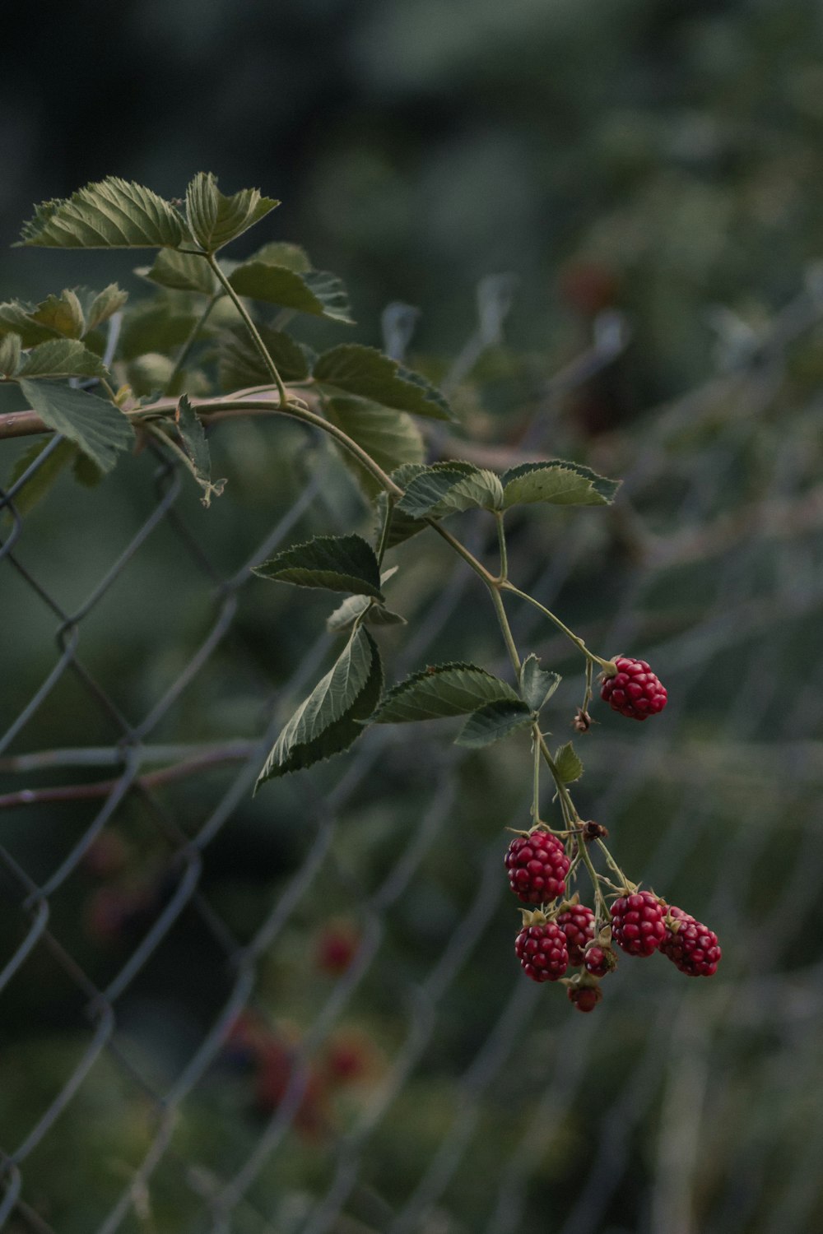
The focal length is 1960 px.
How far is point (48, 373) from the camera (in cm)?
49.0
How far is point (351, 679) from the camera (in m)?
0.48
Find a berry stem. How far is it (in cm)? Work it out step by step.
Position in the image: (565, 629)
Endpoints: (504, 579), (615, 674)
Size in the image = sqrt((615 - 504)**2 + (674 - 579)**2) = 146 px
Real size ~ 3.5 cm
Depth = focal length * real size / size in the image = 1960 * 3.5 / 146 = 47.0 cm
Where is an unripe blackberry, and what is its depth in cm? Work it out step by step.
Position in the image: (537, 868)
Endpoints: (534, 831), (538, 903)
Size in the image = sqrt((538 - 534)**2 + (903 - 831)**2) = 72 px
Real size ~ 1.7 cm
Depth = focal length * real size / size in the image = 1960 * 1.7 / 72 = 46.3 cm
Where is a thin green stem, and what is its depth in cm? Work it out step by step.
Position in the image: (249, 328)
Endpoints: (210, 253), (288, 400)
Size in the image = sqrt((288 - 210)**2 + (400 - 253)**2) = 166 px
Real size ~ 4.2 cm
Depth = focal length * real size / size in the image = 1960 * 4.2 / 166 = 49.6 cm
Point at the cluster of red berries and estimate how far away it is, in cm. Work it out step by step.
Position in the image: (578, 925)
Endpoints: (509, 881), (716, 970)
Size in the image = sqrt((716 - 509)**2 + (970 - 881)**2) = 225 px
Real size ~ 5.4 cm
Depth = focal length * real size / size in the image = 1960 * 5.4 / 225 = 47.0 cm
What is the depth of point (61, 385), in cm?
49.3
